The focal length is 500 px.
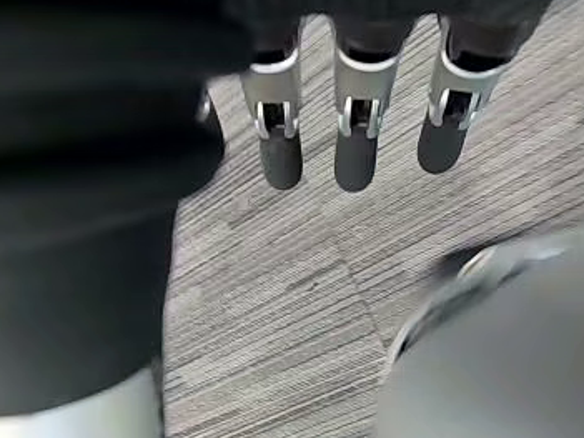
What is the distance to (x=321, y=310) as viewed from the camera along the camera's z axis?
2.067 feet

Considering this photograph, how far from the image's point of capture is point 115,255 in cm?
5.7

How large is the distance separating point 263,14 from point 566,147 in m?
0.516

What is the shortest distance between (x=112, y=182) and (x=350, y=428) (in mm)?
612

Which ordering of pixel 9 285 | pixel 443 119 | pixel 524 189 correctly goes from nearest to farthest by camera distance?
pixel 9 285 < pixel 443 119 < pixel 524 189

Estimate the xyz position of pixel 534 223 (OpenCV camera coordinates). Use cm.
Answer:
(25.3, 0.4, 51.2)

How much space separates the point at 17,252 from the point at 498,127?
559 millimetres

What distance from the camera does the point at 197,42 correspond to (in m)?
0.063

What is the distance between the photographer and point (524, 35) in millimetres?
121

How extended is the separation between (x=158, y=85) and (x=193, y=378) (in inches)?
28.70

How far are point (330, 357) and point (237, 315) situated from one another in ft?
0.506

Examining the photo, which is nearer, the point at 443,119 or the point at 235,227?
the point at 443,119

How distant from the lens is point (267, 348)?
2.191ft

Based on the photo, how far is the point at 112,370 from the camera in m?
0.061

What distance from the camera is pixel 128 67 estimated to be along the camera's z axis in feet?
0.183

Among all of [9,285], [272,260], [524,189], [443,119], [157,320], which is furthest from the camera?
[272,260]

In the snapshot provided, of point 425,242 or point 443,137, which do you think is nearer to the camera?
point 443,137

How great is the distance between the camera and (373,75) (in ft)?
0.493

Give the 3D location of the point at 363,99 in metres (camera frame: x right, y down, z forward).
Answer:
(0.023, -0.037, 0.164)

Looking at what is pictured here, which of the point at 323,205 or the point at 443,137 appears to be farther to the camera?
the point at 323,205

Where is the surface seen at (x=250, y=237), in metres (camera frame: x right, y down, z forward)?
(-0.055, 0.025, 0.693)

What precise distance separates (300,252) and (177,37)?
0.596 meters

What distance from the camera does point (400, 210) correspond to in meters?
0.587
